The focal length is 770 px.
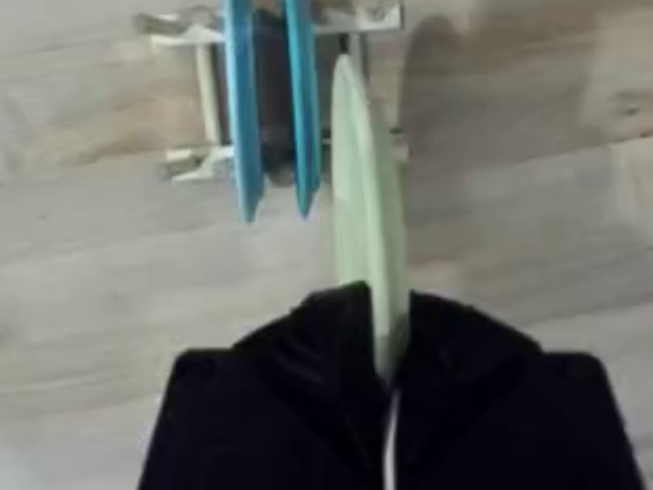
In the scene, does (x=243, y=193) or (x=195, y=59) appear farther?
(x=195, y=59)

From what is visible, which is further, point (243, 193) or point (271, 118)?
point (271, 118)

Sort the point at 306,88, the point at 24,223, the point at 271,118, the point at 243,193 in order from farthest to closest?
the point at 24,223 > the point at 271,118 > the point at 243,193 > the point at 306,88

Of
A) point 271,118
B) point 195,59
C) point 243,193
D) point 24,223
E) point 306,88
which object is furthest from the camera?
point 24,223

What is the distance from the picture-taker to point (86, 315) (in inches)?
17.42

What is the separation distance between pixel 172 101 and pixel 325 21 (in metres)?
0.09

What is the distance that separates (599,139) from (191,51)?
0.724 feet

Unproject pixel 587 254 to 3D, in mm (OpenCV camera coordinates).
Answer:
(144, 5, 413)

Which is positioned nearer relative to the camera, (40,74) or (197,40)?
(197,40)

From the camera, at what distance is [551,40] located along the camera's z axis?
39.2 centimetres

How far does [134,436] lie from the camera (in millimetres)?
455

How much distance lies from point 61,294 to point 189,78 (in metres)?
0.14

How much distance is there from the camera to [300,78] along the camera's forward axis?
0.29 meters

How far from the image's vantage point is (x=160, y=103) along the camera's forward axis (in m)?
0.41

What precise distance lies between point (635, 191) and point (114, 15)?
291 millimetres

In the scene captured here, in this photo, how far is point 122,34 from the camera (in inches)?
16.13

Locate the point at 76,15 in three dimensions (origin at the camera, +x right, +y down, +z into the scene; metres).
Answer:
(-0.129, -0.119, 0.410)

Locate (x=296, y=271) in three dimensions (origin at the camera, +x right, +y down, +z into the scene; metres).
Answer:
(-0.016, 0.015, 0.428)

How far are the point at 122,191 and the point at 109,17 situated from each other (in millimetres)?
91

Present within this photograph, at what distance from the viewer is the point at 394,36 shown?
1.307ft

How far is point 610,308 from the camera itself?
0.42m

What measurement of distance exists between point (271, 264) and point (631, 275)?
0.20 metres

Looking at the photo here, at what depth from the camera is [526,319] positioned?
42.3 cm
